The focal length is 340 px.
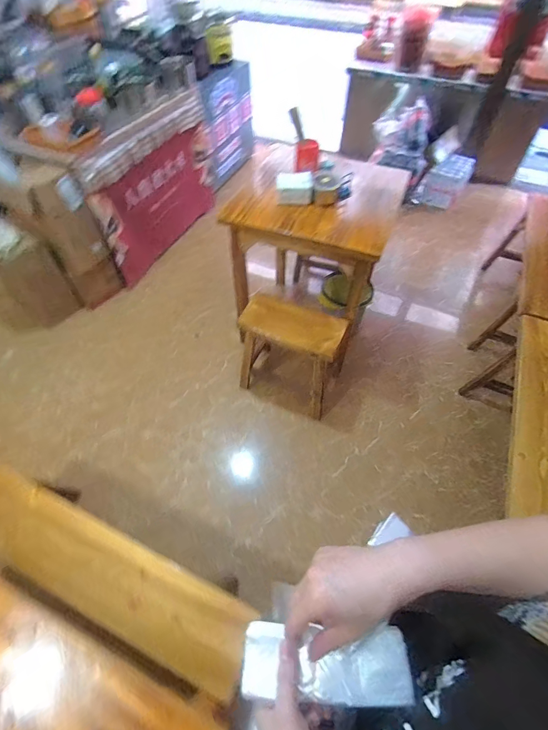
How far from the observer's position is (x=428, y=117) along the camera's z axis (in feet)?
6.777

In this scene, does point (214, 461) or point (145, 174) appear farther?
point (145, 174)

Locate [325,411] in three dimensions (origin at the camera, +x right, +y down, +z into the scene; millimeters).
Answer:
(229, 207, 1521)

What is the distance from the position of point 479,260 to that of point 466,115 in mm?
893

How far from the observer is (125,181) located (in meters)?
1.658

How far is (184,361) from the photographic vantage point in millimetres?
1669

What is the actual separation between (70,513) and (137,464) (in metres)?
0.491

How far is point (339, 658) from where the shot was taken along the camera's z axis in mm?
321

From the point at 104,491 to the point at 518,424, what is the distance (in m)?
1.473

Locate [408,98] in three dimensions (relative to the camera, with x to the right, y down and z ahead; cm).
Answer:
(80.8, -160.4, 207.5)

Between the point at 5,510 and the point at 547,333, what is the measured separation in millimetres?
1743

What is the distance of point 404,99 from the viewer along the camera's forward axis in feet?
6.905

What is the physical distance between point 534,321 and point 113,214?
6.051ft

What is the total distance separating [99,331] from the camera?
180.0cm

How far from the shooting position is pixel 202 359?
1688 mm

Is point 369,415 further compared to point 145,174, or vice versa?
point 145,174

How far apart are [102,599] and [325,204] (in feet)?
4.433

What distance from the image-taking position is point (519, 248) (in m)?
1.677

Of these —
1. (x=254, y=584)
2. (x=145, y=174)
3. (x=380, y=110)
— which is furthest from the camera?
(x=380, y=110)

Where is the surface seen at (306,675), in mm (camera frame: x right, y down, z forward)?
(30, 283, 314)

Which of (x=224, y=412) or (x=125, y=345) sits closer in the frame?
(x=224, y=412)

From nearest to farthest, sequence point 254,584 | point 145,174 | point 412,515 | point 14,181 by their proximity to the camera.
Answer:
point 254,584 < point 412,515 < point 14,181 < point 145,174

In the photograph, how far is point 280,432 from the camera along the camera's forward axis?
154.5 cm
